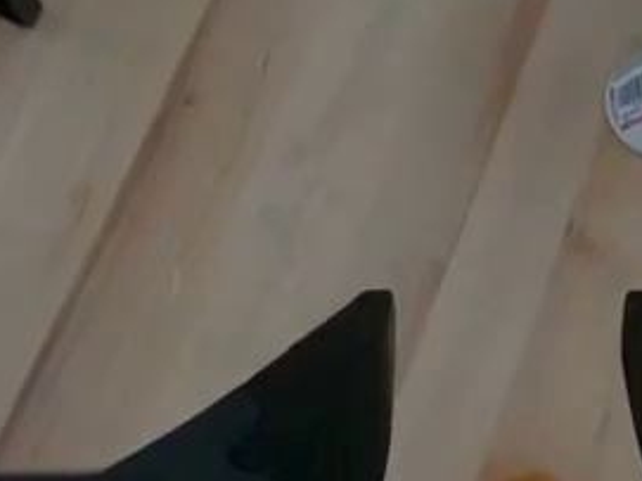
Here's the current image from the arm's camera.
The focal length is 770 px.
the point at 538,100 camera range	13.7 inches.
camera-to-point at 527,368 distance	13.4 inches.
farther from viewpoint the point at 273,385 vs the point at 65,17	The point at 65,17.
